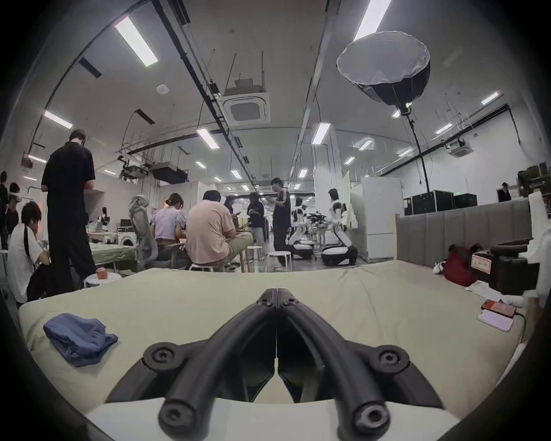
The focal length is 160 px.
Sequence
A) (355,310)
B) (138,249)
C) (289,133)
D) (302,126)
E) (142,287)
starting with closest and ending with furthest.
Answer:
(355,310), (142,287), (138,249), (302,126), (289,133)

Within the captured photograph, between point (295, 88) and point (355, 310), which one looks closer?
point (355, 310)

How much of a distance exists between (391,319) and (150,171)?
25.370ft

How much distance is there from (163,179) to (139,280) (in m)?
6.845

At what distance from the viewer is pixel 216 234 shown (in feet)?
4.641

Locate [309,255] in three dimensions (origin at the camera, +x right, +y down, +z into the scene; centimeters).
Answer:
(80.0, 82.3, 382.5)

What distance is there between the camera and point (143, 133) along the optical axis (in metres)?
4.598

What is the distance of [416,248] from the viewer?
0.840 m

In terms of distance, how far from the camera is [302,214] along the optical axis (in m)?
3.893

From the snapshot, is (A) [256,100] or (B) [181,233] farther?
(A) [256,100]

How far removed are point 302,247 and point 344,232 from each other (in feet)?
3.720

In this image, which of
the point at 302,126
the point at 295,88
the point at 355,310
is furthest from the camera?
the point at 302,126

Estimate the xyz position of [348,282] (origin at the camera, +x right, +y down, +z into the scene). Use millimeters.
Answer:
(378, 321, 764)

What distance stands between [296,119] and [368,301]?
6316 millimetres

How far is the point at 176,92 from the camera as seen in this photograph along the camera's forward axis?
3.363m

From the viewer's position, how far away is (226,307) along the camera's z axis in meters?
0.541

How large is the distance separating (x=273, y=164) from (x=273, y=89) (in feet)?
13.703

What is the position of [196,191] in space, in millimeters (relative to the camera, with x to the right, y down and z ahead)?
(-3322, -1240, 6285)

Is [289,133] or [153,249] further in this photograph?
[289,133]

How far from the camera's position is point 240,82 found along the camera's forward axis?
3.604 metres

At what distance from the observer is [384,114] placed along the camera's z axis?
14.844 feet

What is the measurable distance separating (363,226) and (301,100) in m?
4.327

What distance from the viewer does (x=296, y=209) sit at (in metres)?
3.963
